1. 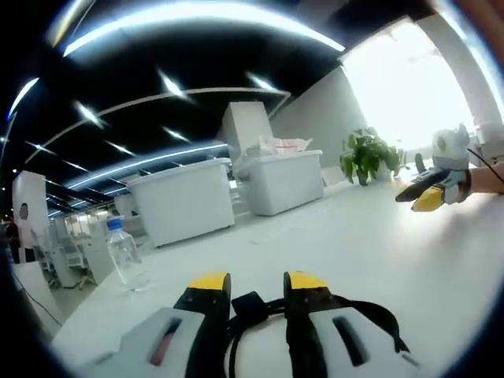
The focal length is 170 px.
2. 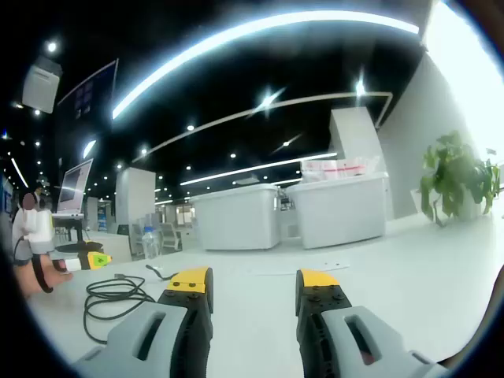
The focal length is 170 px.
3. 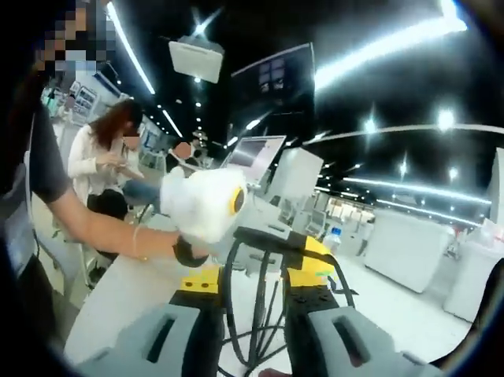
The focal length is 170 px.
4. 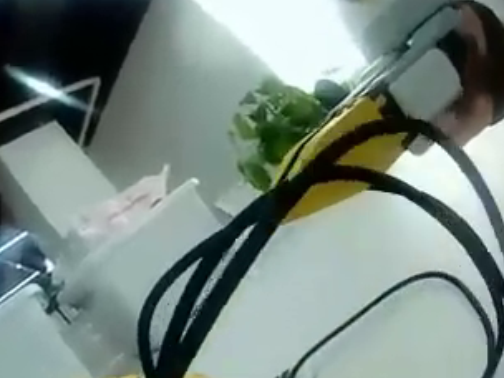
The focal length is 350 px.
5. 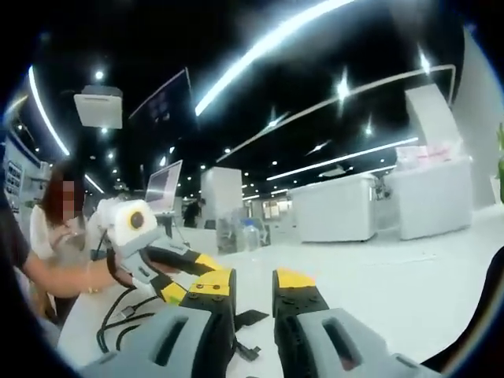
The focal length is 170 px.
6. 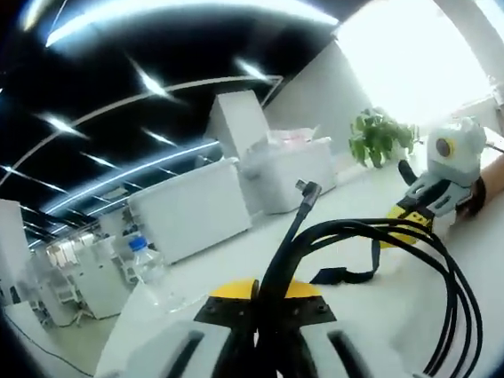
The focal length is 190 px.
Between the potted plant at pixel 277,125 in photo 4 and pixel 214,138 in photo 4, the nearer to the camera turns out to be the potted plant at pixel 277,125 in photo 4.
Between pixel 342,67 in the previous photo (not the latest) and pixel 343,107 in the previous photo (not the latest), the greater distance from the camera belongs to pixel 343,107 in the previous photo (not the latest).
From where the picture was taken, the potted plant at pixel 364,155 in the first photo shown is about twenty-nine inches away.
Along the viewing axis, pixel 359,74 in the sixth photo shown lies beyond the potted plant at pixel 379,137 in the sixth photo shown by forty-eight inches.
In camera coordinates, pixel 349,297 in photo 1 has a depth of five inches.
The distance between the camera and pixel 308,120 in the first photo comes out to one hundred nineteen inches.
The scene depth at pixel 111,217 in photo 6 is one hundred seventy-one inches.
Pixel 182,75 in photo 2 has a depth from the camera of seventy-six inches.
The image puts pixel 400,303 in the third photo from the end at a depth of ten inches.
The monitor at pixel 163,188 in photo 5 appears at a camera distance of twenty-nine inches.
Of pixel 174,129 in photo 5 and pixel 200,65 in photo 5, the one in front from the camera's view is pixel 174,129 in photo 5.
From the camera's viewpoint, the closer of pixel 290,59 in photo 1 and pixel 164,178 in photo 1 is pixel 164,178 in photo 1.
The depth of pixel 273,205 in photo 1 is twenty-seven inches.
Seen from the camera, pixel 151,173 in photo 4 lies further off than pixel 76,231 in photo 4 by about one hundred twenty-one inches.
